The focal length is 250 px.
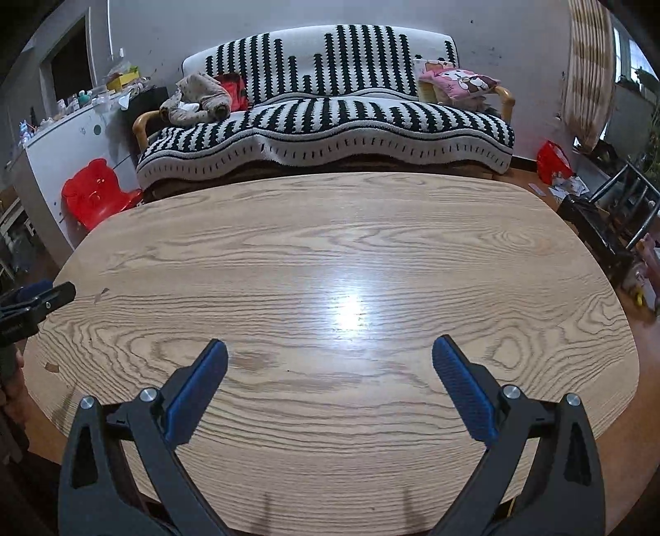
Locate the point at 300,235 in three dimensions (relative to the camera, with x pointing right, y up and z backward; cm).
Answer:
(-4.3, 4.8, -34.7)

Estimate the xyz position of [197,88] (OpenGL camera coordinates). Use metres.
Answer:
(-0.667, 0.910, -0.884)

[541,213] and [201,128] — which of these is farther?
[201,128]

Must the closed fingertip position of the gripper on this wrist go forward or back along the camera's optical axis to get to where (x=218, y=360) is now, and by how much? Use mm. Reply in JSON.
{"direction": "back", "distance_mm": 31}

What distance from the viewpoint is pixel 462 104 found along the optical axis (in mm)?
821

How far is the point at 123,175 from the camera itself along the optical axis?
3.637 feet

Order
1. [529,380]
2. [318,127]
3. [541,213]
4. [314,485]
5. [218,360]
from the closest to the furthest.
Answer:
1. [218,360]
2. [314,485]
3. [529,380]
4. [541,213]
5. [318,127]

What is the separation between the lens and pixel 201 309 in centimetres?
26.9

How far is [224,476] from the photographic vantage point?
0.476 ft

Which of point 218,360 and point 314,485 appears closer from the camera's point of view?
point 218,360

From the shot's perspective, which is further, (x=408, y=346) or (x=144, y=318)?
(x=144, y=318)

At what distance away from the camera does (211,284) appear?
0.296 m

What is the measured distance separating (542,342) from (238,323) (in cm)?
34.3

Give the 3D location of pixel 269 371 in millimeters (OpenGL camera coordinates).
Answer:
(-58, -93, -217)

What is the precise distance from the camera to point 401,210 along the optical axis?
37.5cm

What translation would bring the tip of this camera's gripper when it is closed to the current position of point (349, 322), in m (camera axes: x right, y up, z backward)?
(0.017, -0.015, -0.120)

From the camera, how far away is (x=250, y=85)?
1035 millimetres

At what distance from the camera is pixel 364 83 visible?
1038 millimetres

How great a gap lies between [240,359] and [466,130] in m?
1.003

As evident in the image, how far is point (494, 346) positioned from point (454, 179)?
36.8 cm

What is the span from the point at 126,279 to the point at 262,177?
0.682 m

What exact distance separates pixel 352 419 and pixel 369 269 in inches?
6.73

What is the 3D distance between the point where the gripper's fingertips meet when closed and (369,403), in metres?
0.103

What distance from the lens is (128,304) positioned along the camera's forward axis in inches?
10.96

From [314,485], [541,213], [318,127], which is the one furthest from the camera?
[318,127]

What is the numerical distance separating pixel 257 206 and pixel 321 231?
0.452 feet

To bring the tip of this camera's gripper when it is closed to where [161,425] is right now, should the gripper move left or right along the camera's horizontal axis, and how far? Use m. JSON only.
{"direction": "left", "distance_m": 0.053}
